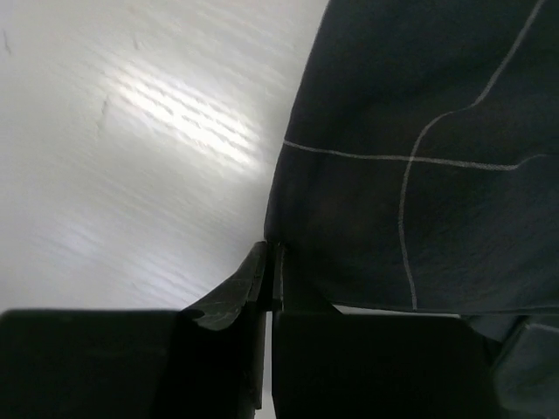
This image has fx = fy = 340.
> Tell me how far into the scene point column 229, row 58 sits, measured from the camera. Reply in plain English.
The camera sees point column 229, row 58 at a depth of 13.3 cm.
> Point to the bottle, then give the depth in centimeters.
There isn't a bottle in this view.
> Give a pixel on the cloth, and its distance along the optical axis in centimeters.
column 419, row 131, 12.4 cm
